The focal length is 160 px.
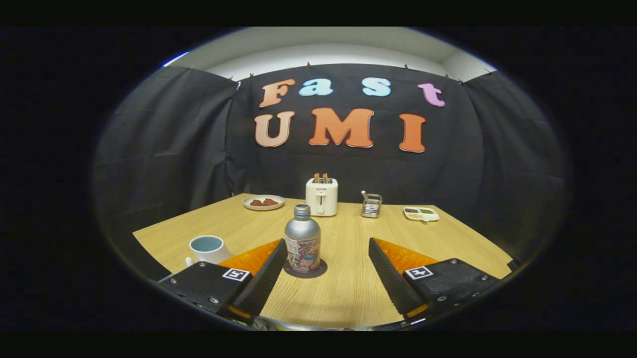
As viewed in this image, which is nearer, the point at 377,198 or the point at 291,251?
the point at 291,251

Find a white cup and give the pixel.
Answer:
[209,249]

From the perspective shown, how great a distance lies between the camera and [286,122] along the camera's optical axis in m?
0.976

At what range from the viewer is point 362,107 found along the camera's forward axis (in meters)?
0.857

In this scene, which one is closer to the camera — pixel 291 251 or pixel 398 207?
pixel 291 251

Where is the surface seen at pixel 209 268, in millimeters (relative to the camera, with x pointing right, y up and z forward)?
(-73, -64, 67)

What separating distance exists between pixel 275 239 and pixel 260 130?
898 mm

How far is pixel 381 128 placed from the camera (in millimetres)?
853

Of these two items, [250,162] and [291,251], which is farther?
[250,162]

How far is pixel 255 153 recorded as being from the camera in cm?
106.3

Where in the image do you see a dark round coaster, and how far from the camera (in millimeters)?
[312,274], 303 millimeters

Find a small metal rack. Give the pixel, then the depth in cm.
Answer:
(371, 205), 70.7 cm

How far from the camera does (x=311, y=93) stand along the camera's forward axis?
909 millimetres

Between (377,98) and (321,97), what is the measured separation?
14.15 inches

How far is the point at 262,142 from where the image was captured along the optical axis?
1.036m

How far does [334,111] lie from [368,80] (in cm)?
35.5

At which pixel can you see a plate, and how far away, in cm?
(263, 202), 84.6 cm

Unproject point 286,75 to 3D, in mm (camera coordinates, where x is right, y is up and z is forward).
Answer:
(-272, 914, 918)

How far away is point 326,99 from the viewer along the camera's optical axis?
35.30 inches

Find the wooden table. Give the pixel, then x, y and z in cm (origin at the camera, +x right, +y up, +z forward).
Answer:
(348, 288), at (5.2, -25.1, 25.3)

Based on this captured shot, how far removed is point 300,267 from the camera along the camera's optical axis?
300 millimetres

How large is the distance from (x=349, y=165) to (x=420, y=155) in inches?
17.65

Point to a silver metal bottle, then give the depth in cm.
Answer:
(302, 239), 28.2 cm
